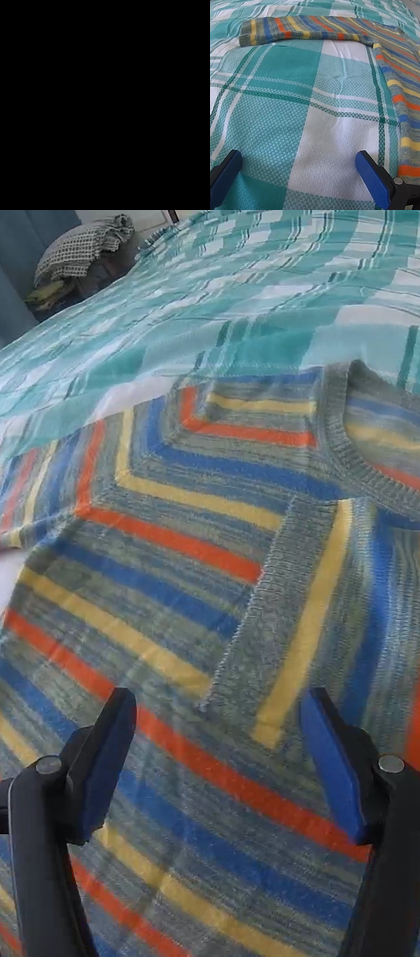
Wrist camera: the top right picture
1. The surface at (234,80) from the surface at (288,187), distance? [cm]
12.5 centimetres.
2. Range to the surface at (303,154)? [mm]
100 millimetres.
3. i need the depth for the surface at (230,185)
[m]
0.067 metres.
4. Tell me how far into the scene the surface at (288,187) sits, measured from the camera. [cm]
8.4 centimetres.
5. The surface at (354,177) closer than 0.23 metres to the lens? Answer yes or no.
Yes.
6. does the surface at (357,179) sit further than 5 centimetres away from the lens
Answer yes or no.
Yes.
